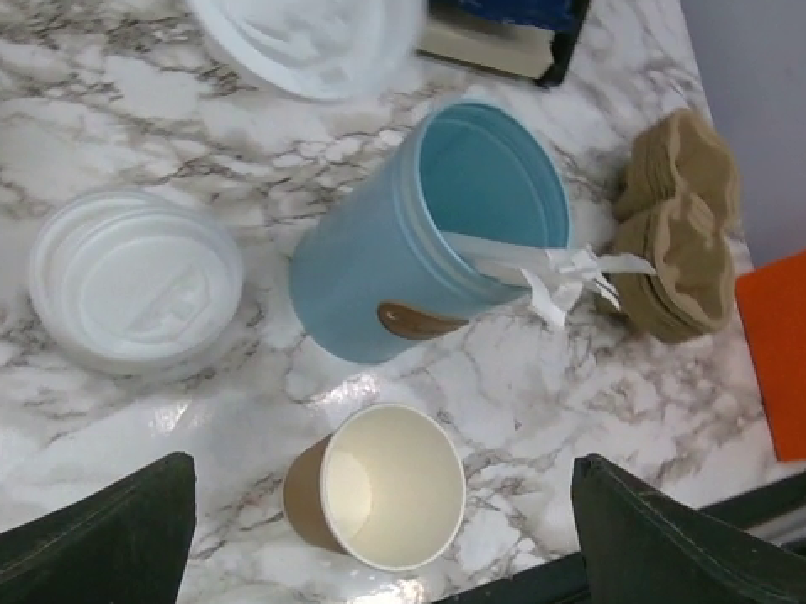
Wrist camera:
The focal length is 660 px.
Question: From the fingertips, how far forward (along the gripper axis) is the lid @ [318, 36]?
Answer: I'd say 175 mm.

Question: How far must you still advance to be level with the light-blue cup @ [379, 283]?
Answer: The light-blue cup is 194 mm ahead.

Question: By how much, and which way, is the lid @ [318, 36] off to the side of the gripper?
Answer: 28 mm left, approximately.

